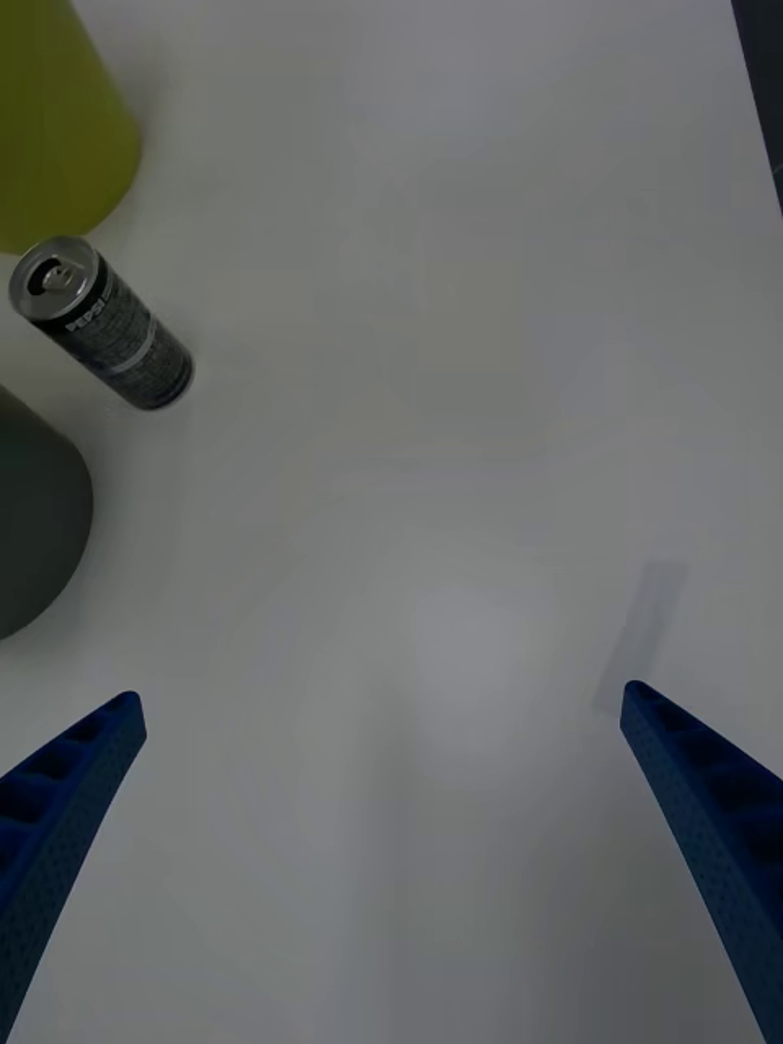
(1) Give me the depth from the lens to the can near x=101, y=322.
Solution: I'd say 34 cm.
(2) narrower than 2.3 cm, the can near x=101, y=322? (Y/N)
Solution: N.
